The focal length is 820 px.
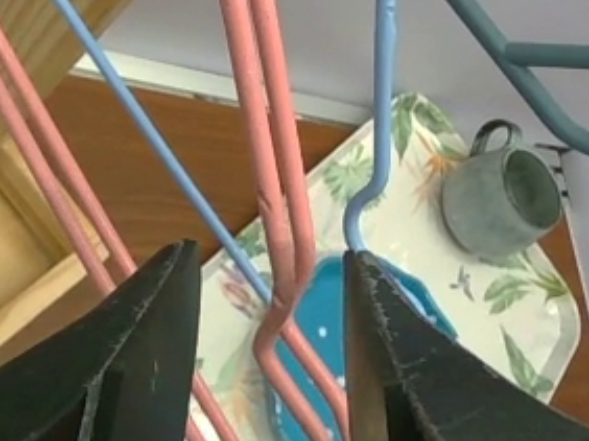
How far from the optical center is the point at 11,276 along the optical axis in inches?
20.72

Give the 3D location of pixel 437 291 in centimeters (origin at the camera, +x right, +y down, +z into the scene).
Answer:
(13.0, 6.3, 74.7)

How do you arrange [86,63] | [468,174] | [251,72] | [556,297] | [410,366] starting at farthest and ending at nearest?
[556,297], [468,174], [86,63], [251,72], [410,366]

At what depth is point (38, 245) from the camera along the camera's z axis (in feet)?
1.758

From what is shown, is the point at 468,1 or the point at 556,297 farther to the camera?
the point at 556,297

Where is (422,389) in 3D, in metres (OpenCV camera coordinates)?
(0.013, 0.017, 0.085)

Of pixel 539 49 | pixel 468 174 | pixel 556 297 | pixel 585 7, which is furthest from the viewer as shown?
pixel 556 297

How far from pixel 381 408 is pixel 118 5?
1.020 ft

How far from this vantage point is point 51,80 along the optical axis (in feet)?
1.367

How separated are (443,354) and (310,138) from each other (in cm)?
64.2

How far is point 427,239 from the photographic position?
2.492ft

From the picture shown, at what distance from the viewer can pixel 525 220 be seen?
0.715m

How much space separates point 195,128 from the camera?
655 mm

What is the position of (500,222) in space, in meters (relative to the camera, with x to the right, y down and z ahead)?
(0.184, 0.001, 0.726)

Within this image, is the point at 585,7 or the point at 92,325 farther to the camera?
the point at 585,7

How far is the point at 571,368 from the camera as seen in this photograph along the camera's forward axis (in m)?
0.832

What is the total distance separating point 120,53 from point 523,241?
0.391 m

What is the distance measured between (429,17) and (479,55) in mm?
93

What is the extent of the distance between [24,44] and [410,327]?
1.136 feet

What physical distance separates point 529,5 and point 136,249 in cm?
37.5

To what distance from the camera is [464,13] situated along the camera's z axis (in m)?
0.226

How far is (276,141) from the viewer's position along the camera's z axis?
0.146 meters

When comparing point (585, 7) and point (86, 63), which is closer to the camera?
point (86, 63)
